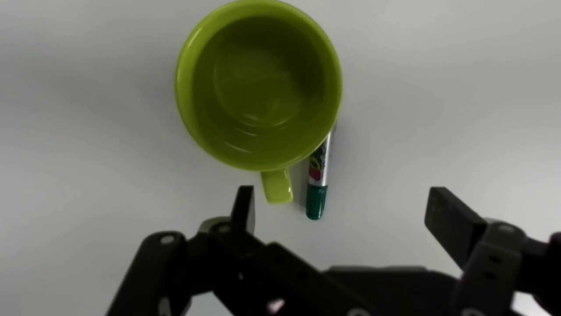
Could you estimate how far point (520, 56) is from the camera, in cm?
Depth: 25.9 cm.

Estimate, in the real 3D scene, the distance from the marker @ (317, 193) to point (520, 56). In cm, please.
Around 19.6 cm.

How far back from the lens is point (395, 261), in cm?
It's about 31.0 cm away.

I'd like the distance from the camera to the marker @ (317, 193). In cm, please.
I'd estimate 26.5 cm.

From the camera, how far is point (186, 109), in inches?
About 6.4 in from the camera.

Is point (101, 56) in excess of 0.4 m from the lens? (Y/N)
N

